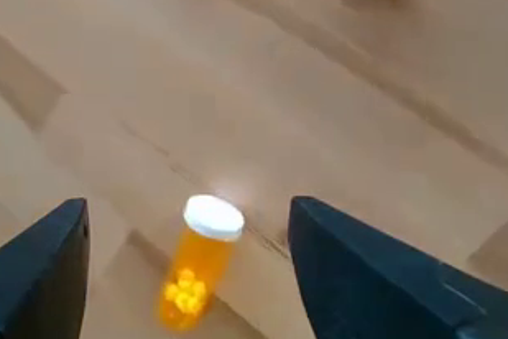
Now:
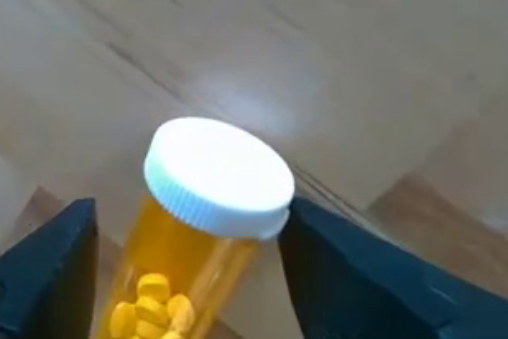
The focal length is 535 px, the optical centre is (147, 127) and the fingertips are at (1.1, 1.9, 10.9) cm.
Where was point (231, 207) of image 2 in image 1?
[218, 227]
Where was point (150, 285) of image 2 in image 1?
[184, 275]
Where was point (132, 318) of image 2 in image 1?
[176, 291]
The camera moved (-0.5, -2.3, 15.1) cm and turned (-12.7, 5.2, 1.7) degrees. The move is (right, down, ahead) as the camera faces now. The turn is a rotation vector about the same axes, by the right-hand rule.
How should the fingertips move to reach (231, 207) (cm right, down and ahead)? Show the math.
Match in image 1: (218, 227)
Lens distortion: small
With the camera's turn undone = (218, 227) rotated by (12.7, -5.2, -1.7) degrees = (169, 106)
Parallax in y = 106 − 207 = -101 px
Pixels from centre = 106 − 127 = -21 px
Depth = (focal length × move down − pixels from centre × move ahead) ÷ parallax = (535 × (-2.3) − (-21) × 15.1) ÷ (-101) = (-1230.5 − (-317.1)) ÷ (-101) = -913.4 ÷ (-101) = 9.0 cm
Right of the camera = (x − centre x) × depth ÷ focal length = (231 − 147) × 9.0 ÷ 535 = 1.4 cm
Down from the camera = (y − centre y) × depth ÷ focal length = (207 − 127) × 9.0 ÷ 535 = 1.3 cm
Offset = (right, down, depth) − fingertips = (1.4, 1.3, 9.0) − (1.1, 1.9, 10.9) = (0.3, -0.6, -1.9) cm
Between the fingers? maybe
